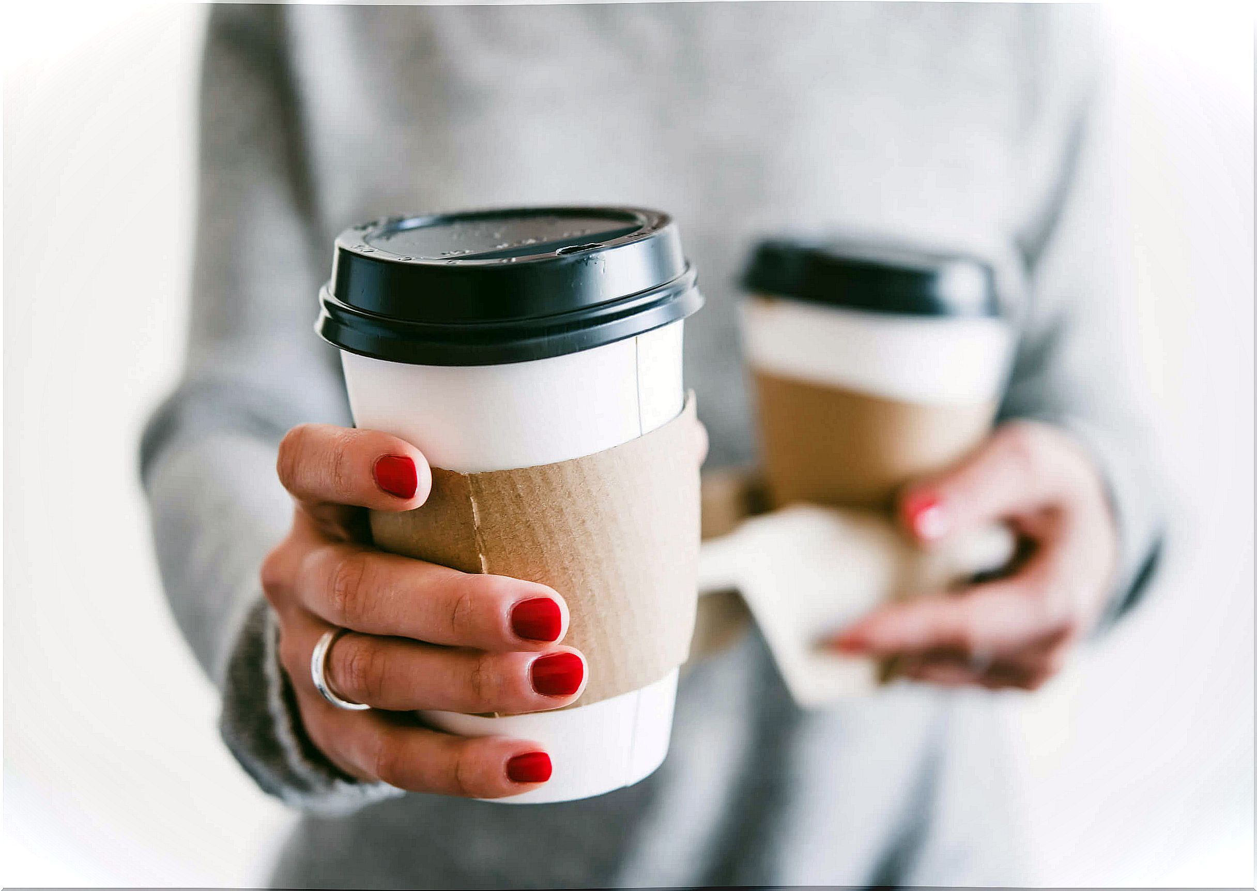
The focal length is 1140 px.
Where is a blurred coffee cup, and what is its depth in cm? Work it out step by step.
Position in the image: (868, 365)
Opposite edges: (772, 501), (948, 254)
Span in pixels = √((948 - 772)² + (501 - 254)²) = 303 px
Physical span ≈ 10.9 cm
Depth = focal length × physical span / span in pixels = 1140 × 10.9 / 303 = 41.0 cm
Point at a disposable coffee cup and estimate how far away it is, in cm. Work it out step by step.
Position in the image: (530, 399)
Opposite edges: (479, 213), (620, 787)
Span in pixels = √((620 - 479)² + (787 - 213)²) = 591 px
Physical span ≈ 13.6 cm
Depth = focal length × physical span / span in pixels = 1140 × 13.6 / 591 = 26.2 cm
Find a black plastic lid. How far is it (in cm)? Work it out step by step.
Position in the image: (504, 283)
Opposite edges: (319, 298), (693, 272)
Span in pixels = √((693 - 319)² + (298 - 272)²) = 375 px
Physical span ≈ 8.4 cm
Depth = focal length × physical span / span in pixels = 1140 × 8.4 / 375 = 25.5 cm
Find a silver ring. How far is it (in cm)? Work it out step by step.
Position in the image: (322, 671)
Opposite edges: (319, 638), (339, 707)
Span in pixels = √((339 - 319)² + (707 - 638)²) = 72 px
Physical span ≈ 1.9 cm
Depth = focal length × physical span / span in pixels = 1140 × 1.9 / 72 = 30.1 cm
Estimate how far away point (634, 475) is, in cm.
27.1
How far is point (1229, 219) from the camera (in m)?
0.549
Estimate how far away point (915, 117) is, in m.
0.513
